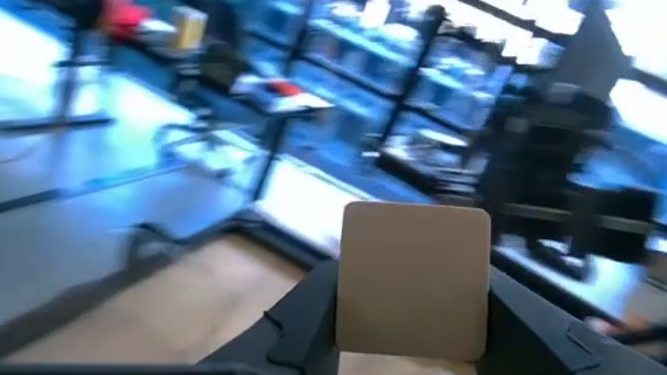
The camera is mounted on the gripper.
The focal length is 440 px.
Could you tell me the width of the small plain tan wooden block at (416,247)? Roughly is fine.

I'd say 1 in.

